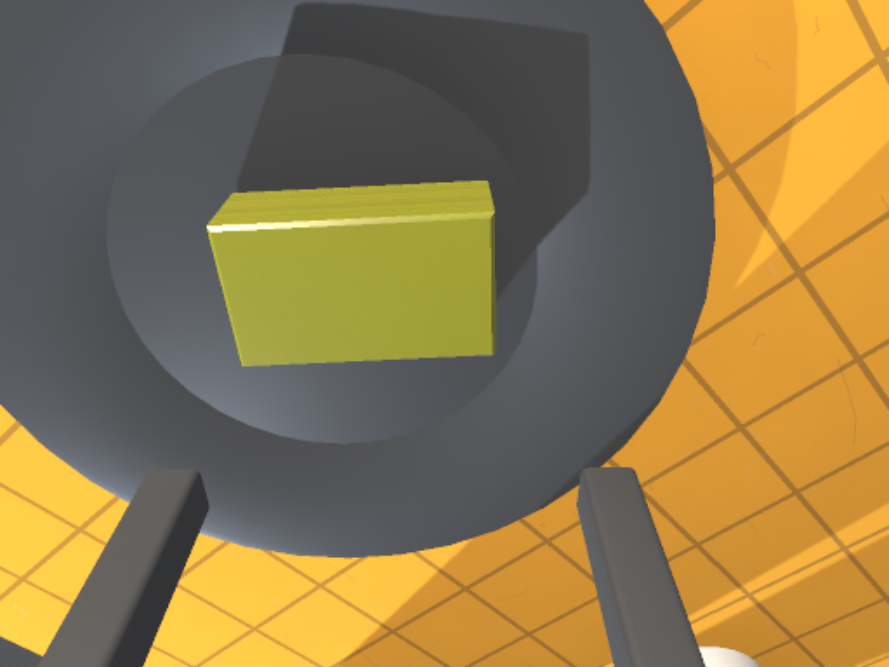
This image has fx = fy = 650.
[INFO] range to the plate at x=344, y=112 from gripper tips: 10 cm
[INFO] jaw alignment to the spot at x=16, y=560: 16 cm left, 13 cm down
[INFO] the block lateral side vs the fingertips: left
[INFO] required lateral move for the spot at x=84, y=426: left
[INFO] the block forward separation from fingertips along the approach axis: 6 cm
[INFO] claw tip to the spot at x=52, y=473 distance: 18 cm
